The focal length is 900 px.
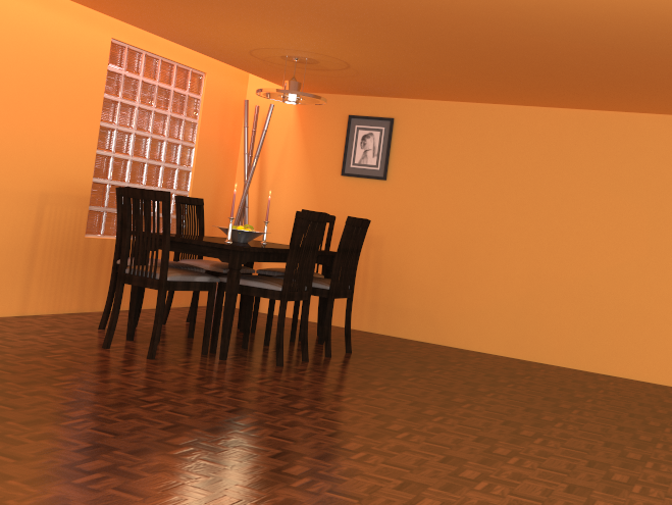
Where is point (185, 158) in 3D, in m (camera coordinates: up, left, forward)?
(0.67, 1.08, 6.46)

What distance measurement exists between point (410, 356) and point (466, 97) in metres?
1.82

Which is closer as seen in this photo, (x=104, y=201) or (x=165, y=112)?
(x=104, y=201)

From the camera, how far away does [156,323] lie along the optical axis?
4.34m

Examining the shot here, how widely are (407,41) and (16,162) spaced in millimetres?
2249

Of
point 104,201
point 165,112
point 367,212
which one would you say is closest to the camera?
point 104,201

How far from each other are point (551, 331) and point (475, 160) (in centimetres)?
127

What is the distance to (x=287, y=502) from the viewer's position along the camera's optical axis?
244 cm

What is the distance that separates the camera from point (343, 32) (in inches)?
178

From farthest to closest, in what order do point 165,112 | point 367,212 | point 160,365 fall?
point 367,212, point 165,112, point 160,365

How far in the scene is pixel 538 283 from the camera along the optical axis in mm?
6092

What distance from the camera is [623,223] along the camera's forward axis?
587cm

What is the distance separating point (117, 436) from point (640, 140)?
4.19 metres

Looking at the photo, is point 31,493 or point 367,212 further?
point 367,212

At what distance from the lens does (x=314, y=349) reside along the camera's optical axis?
5360 millimetres

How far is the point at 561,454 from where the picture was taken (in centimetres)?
343

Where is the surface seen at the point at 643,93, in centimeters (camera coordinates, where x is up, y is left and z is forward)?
(91, -177, 514)

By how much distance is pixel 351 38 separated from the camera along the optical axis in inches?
183

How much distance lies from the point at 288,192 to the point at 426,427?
3.57m

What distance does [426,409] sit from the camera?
13.0 feet

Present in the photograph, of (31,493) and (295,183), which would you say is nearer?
(31,493)

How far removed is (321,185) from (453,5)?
316 cm

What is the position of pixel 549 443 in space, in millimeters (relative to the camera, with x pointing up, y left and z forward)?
(-747, -838, 3597)
